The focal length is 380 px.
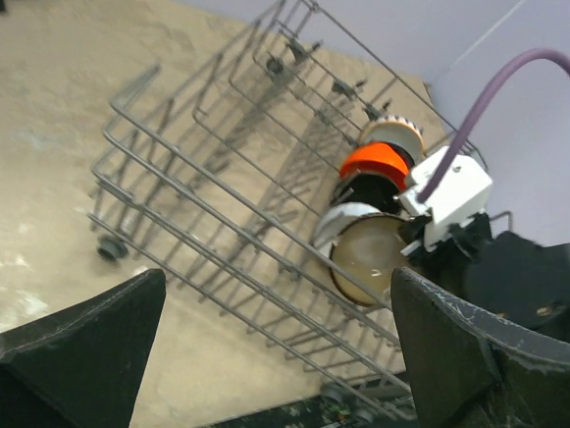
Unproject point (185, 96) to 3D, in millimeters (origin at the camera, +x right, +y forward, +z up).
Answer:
(-160, 620, 190)

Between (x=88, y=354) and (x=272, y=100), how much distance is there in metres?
0.663

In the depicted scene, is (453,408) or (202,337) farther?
(202,337)

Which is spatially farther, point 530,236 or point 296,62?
point 530,236

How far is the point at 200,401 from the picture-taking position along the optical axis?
17.10 inches

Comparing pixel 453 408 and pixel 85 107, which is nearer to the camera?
pixel 453 408

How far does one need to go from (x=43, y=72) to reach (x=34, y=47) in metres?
0.042

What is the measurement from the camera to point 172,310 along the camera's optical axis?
1.521 feet

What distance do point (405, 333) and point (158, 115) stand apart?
54.2 cm

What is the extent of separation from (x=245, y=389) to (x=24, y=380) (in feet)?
1.408

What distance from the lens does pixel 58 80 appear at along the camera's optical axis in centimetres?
52.7

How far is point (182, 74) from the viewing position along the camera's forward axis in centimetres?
63.8

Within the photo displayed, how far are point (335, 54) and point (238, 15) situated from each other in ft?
0.808

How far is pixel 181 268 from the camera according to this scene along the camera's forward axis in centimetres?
49.1

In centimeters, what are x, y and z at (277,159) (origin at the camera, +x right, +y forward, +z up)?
(-1.3, 65.1, 9.3)

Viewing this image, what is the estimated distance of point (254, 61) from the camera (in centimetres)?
73.4

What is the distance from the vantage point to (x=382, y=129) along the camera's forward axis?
0.631m

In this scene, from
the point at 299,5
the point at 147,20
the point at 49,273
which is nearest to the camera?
the point at 49,273

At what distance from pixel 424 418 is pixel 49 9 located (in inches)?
27.77

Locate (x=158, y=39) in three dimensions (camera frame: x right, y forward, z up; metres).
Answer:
(-0.214, 0.647, 0.295)

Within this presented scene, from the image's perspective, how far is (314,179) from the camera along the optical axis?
2.195ft

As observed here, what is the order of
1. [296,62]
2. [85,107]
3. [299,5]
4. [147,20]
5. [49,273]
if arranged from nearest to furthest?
[49,273], [85,107], [147,20], [296,62], [299,5]

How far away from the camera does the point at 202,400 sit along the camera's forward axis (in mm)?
436
